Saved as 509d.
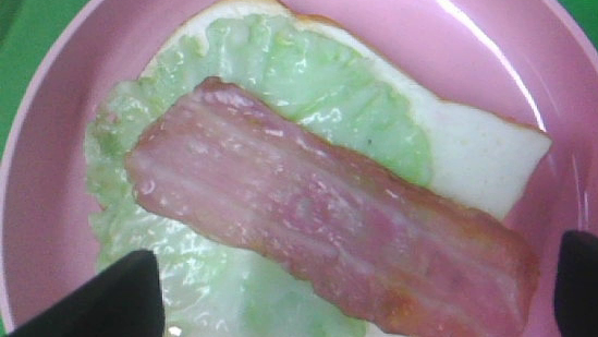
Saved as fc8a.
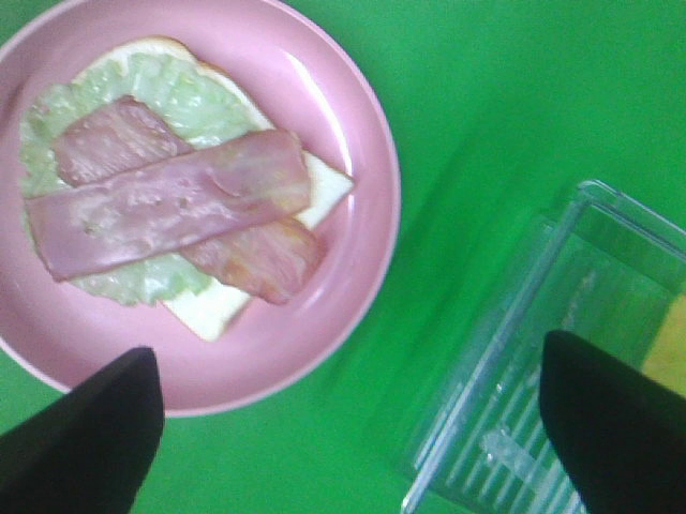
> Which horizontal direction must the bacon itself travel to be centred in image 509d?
left
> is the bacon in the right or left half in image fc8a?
left
